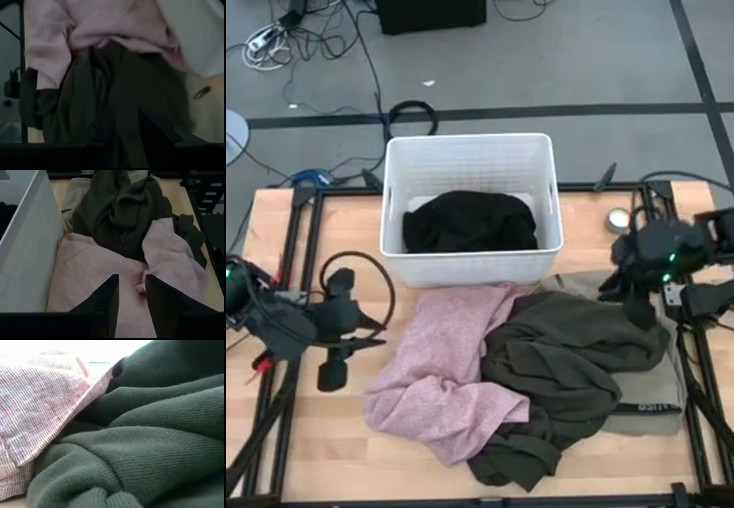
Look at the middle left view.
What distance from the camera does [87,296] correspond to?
11.23 inches

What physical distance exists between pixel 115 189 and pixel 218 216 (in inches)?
67.86

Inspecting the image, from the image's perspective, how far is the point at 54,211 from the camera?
415 mm

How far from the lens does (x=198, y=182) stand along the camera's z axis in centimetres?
67.1

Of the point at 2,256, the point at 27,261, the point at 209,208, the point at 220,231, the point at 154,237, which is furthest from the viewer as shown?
the point at 220,231

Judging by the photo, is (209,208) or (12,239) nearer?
(12,239)

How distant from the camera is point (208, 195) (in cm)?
71.9

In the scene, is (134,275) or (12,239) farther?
(134,275)

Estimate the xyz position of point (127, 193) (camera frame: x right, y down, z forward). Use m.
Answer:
(0.043, -0.171, 0.424)

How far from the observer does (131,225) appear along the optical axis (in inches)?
15.10

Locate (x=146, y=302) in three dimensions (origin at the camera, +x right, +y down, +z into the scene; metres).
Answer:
(0.071, 0.099, 0.303)

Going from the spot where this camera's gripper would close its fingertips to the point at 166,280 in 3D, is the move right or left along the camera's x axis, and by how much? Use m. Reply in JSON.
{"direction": "right", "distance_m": 0.092}

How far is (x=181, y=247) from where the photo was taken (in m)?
0.35

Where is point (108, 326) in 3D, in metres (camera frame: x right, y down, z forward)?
(-0.002, 0.029, 0.061)

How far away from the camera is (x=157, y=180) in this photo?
62.0 centimetres

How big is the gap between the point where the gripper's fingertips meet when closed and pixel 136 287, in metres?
0.22

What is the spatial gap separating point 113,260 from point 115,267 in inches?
0.68

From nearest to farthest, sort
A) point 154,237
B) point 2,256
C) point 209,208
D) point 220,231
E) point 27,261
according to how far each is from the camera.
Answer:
point 2,256 → point 27,261 → point 154,237 → point 209,208 → point 220,231

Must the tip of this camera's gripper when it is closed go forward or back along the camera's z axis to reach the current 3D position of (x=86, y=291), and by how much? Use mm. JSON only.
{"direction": "forward", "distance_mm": 182}

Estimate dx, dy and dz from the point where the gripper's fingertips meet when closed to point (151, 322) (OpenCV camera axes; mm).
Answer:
(58, 106, 165)

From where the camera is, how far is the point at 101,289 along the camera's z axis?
0.08 metres

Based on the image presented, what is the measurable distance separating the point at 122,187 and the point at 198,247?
30.0cm

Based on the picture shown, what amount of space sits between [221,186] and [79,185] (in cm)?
64.6

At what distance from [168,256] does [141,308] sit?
4.94 inches

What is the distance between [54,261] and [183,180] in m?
0.64

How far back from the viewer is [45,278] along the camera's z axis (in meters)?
0.38

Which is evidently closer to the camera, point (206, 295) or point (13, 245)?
point (13, 245)
